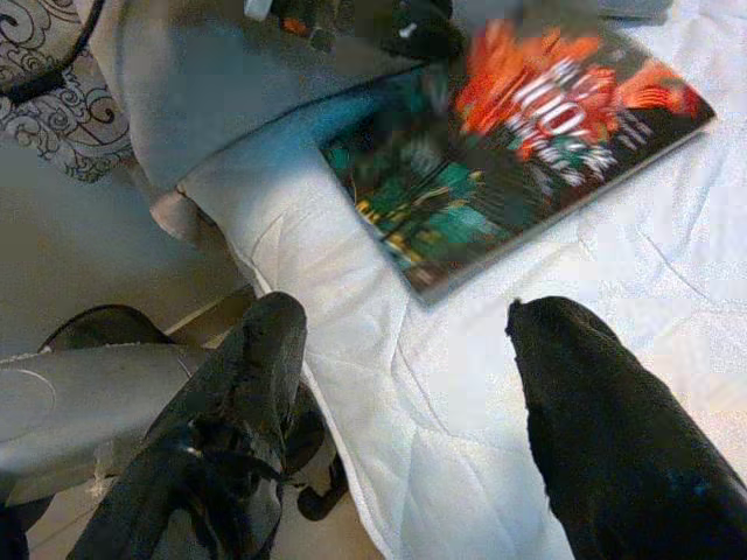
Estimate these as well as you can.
Determine the physical width of the book. Measure in meters. Roughly is fine.

Around 0.20 m

